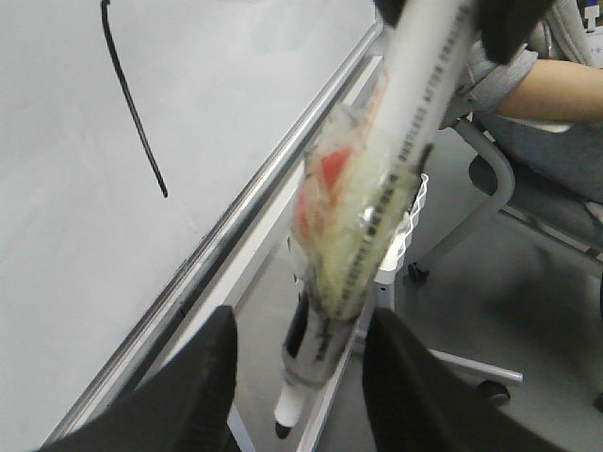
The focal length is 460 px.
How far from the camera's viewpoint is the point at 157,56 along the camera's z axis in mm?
240

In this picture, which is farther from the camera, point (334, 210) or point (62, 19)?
point (62, 19)

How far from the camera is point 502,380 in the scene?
1.01 m

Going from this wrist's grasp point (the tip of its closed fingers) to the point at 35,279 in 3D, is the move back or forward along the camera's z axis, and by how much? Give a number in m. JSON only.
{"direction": "forward", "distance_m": 0.078}

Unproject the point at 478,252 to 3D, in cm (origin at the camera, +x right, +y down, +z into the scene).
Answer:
(50.9, 13.2, 135.0)

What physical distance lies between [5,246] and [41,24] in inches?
3.41

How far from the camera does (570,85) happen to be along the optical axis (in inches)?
23.53

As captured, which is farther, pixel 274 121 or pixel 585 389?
pixel 585 389

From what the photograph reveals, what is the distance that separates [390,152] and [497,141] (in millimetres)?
869

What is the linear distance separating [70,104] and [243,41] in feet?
0.48

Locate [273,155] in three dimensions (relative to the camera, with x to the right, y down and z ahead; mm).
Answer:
(-23, -42, 379)

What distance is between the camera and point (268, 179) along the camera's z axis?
1.213 feet

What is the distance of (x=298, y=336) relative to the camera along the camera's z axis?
11.2 cm

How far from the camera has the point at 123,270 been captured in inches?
9.50

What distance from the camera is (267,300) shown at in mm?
431

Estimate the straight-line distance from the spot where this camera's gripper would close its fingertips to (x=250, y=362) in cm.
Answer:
32.1

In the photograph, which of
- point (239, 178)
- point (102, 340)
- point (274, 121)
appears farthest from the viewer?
point (274, 121)

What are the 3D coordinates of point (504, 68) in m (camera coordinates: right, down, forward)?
(0.256, -0.176, 0.593)

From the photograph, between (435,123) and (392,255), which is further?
(392,255)

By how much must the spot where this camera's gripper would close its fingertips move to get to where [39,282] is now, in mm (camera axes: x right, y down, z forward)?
(-110, -2, 80)

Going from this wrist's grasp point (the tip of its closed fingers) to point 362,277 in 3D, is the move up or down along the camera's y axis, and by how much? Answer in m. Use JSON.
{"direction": "up", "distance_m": 0.018}

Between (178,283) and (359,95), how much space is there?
358 mm

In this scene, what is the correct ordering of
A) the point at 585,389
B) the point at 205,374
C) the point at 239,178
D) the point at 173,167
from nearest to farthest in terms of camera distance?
1. the point at 205,374
2. the point at 173,167
3. the point at 239,178
4. the point at 585,389

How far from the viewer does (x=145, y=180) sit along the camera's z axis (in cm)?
24.6

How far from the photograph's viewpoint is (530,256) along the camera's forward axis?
131.5 centimetres

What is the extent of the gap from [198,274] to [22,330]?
118mm

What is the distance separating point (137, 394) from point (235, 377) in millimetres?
39
